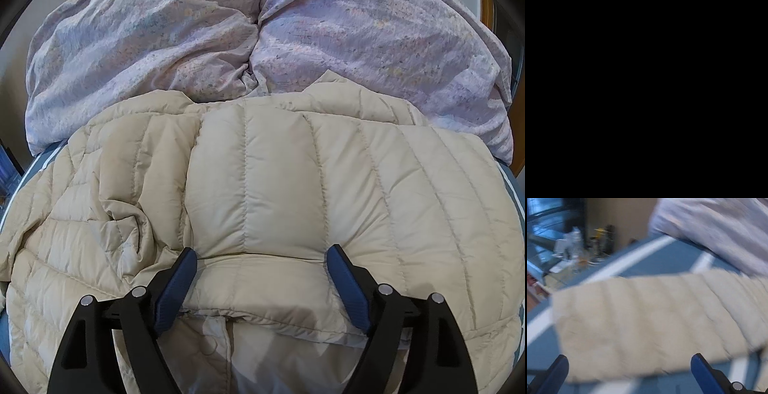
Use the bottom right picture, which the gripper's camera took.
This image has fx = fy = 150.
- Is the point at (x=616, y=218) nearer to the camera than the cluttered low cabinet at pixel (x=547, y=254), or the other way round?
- the point at (x=616, y=218)
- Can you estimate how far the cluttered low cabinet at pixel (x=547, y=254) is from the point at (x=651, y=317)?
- approximately 95.3cm
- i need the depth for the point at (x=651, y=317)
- approximately 17.8cm
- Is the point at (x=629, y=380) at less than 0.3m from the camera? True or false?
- true
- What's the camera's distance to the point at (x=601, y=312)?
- approximately 16.6cm
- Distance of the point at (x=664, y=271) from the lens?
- approximately 28.3cm
